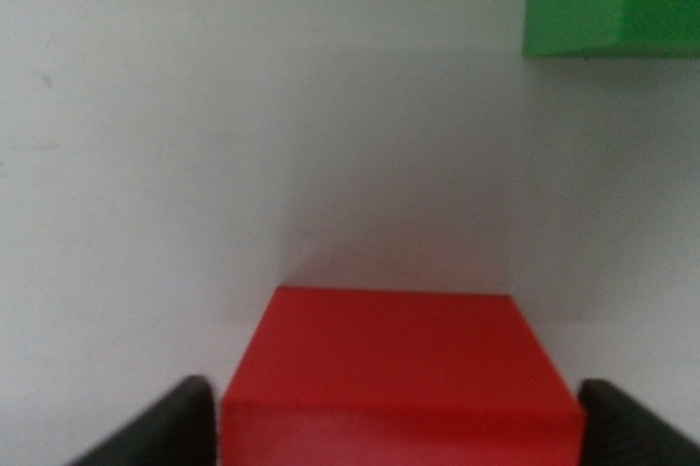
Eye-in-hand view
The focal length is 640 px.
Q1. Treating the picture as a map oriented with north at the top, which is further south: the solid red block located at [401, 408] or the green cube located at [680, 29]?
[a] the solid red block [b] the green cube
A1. a

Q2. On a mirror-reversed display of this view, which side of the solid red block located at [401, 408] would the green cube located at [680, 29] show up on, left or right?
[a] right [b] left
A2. b

